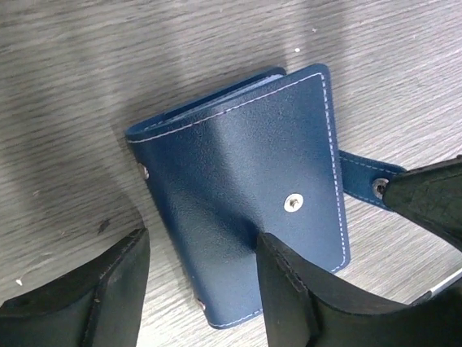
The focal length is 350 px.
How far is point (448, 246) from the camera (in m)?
0.293
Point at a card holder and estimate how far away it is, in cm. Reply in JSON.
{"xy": [244, 162], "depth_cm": 13.5}
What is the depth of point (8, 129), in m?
0.114
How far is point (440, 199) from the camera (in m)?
0.128
